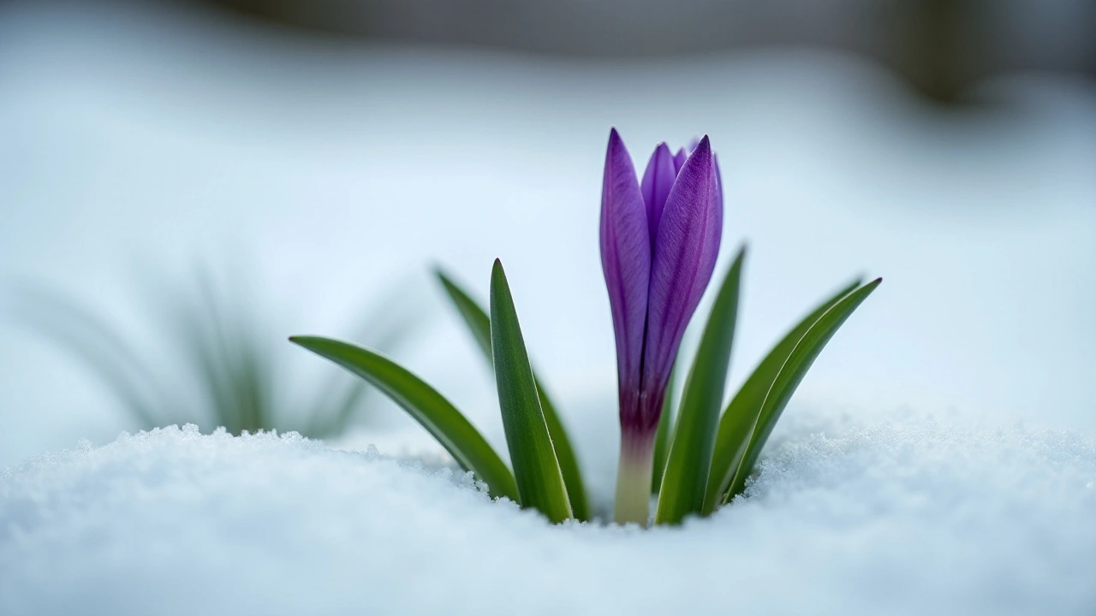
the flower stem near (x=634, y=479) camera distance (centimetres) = 18
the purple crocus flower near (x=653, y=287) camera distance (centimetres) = 18
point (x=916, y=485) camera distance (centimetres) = 16
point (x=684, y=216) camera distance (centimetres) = 17
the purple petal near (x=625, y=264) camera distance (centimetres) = 17
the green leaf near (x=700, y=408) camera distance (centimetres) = 17
